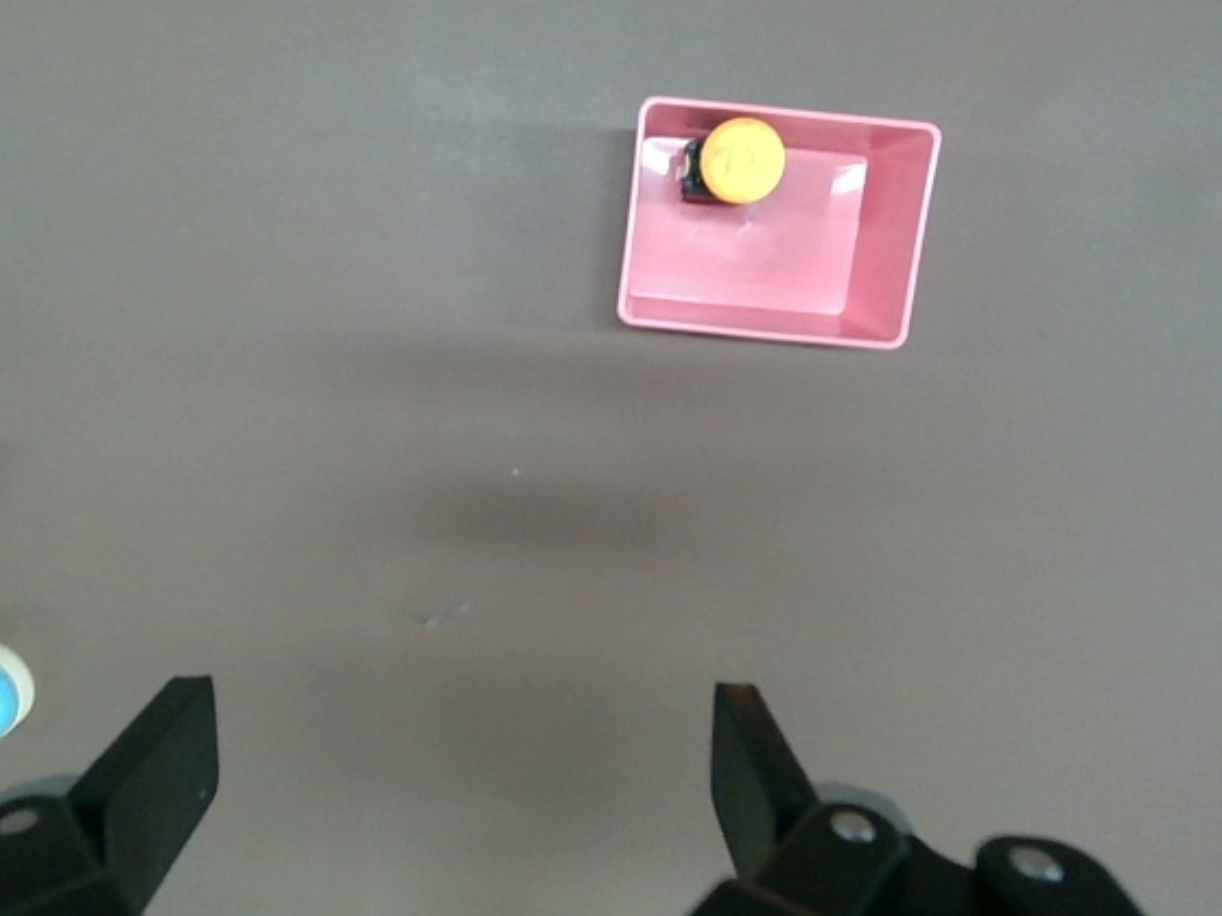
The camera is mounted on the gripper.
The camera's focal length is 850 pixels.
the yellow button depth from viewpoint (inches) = 15.4
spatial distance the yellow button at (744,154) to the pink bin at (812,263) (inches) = 4.4
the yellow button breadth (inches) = 1.5
